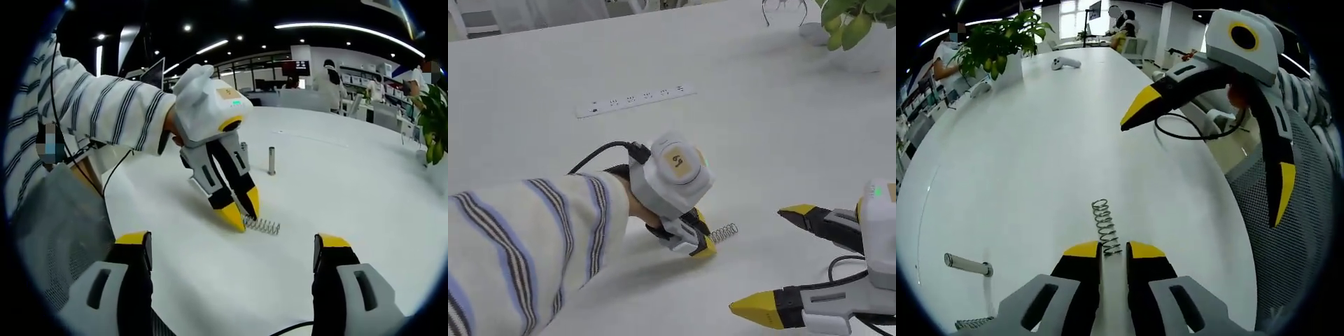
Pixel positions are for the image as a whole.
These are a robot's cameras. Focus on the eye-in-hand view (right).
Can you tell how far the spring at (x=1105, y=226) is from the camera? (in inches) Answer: 5.2 inches.
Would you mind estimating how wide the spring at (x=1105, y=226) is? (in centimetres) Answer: 1.7 centimetres.
